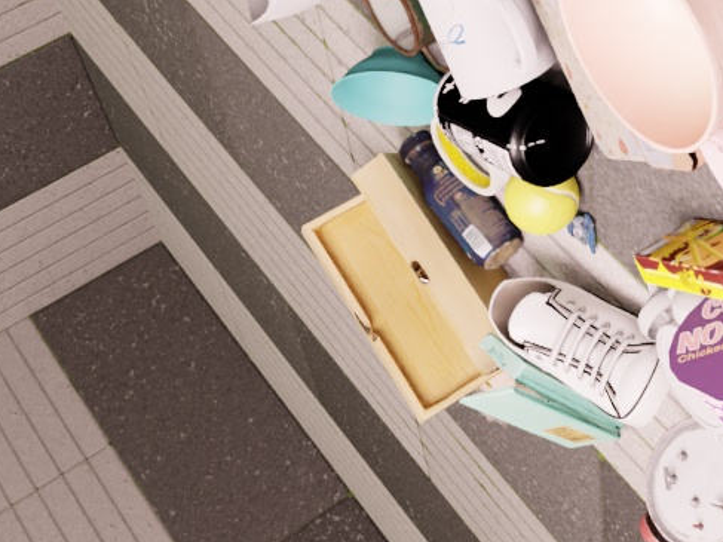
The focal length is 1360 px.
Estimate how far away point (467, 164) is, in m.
1.311
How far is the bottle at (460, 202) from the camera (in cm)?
138.1
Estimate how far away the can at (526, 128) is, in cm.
112.5
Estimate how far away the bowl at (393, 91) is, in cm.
132.7
